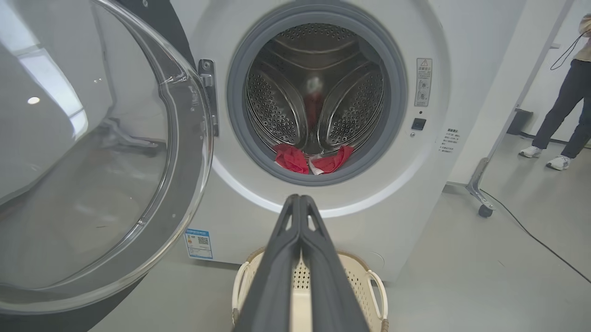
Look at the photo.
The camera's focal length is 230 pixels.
### I'd like the distance from the camera to the spot at pixel (456, 64). In inches, please. Format: JSON
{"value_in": 13.1}

### The spot at pixel (477, 149) farther than the spot at pixel (241, 105) by in inches? Format: JSON
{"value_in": 24.0}

### depth check: the spot at pixel (366, 179) beyond the spot at pixel (223, 66)? Format: JSON
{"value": true}

### How long would a straight line from the spot at pixel (411, 88) to the spot at pixel (477, 149) be in inches? Format: JSON
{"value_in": 36.5}

### Which of the spot at pixel (411, 88) and the spot at pixel (416, 284) is at the front, depth-wise? Format: JSON
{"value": "spot at pixel (411, 88)"}

